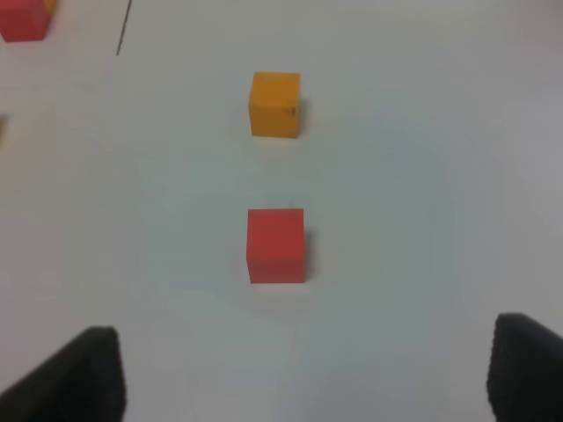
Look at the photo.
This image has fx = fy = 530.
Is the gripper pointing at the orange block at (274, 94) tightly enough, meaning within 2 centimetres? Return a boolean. True
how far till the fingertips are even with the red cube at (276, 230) 9.5 inches.
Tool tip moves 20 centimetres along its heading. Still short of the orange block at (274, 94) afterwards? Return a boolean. True
